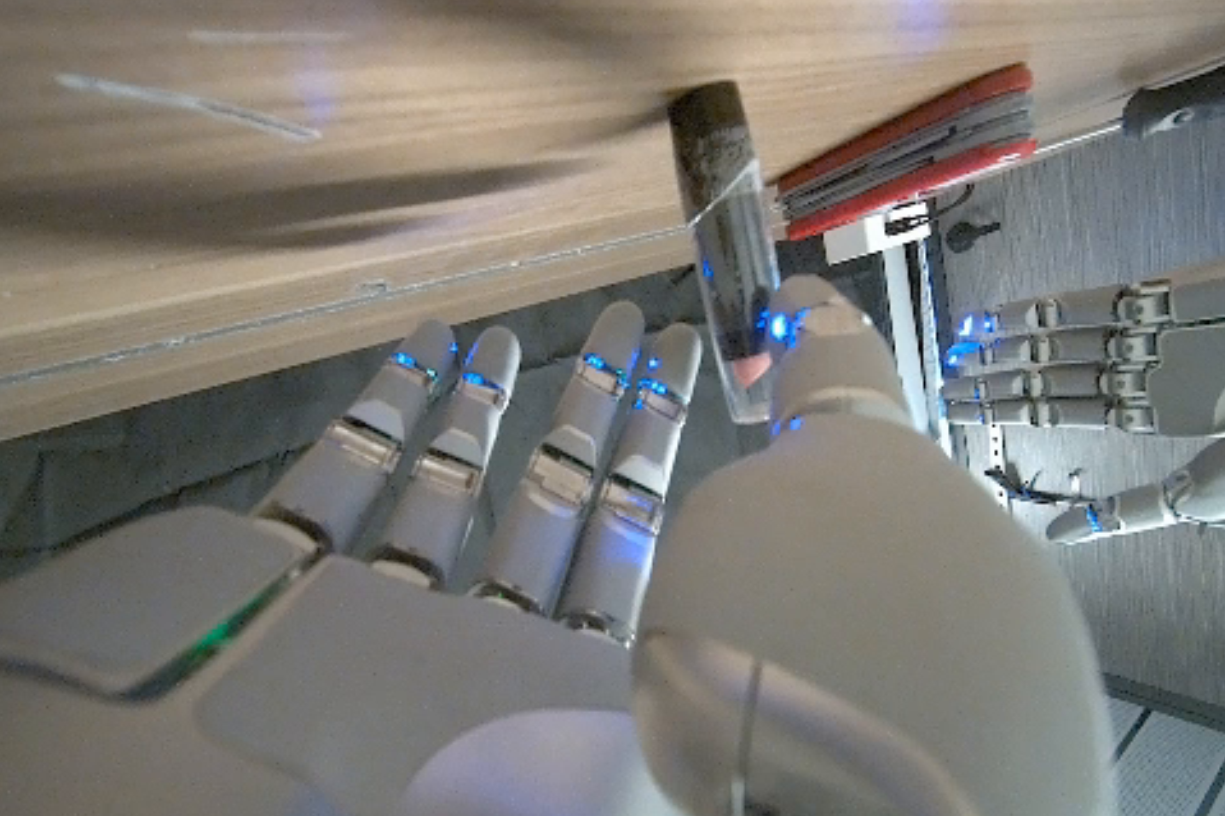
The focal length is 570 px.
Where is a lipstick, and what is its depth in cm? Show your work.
Pixel: (725, 216)
Endpoints: (698, 260), (773, 245)
Span in pixels = sqrt((773 - 698)**2 + (260 - 245)**2) = 76 px
True span ~ 1.9 cm
Distance = focal length * true span / span in pixels = 570 * 1.9 / 76 = 14.2 cm
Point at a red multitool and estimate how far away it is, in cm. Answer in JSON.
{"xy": [916, 141], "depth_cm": 22.4}
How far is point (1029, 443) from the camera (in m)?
1.80
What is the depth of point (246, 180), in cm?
11.4
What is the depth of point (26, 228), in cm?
10.6
